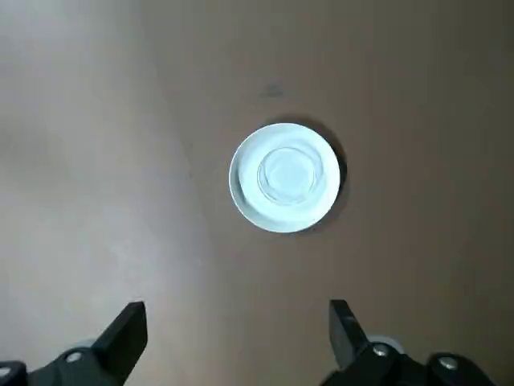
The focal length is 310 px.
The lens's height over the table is 21.1 in.
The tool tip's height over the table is 15.6 in.
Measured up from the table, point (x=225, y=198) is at 0.0 in.
